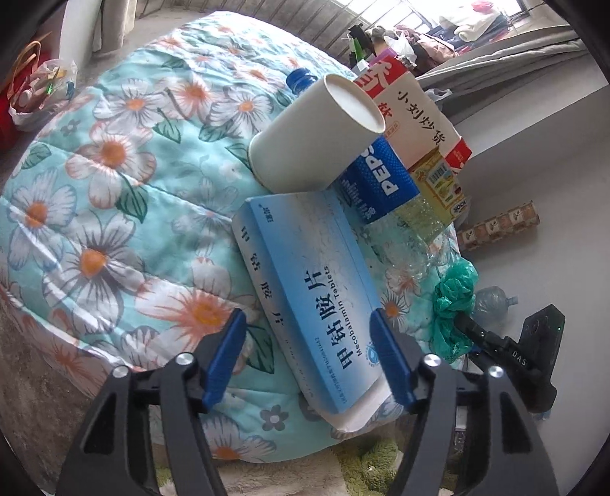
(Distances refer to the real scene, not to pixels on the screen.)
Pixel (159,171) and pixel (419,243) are 28.1 centimetres apart.
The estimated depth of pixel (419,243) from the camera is 27.0 centimetres.
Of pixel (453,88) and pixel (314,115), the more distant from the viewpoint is pixel (453,88).
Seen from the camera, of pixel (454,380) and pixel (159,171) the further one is pixel (159,171).
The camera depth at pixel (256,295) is 13.9 centimetres.
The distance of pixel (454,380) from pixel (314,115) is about 14.3 centimetres.
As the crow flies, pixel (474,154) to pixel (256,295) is 146.2 centimetres.
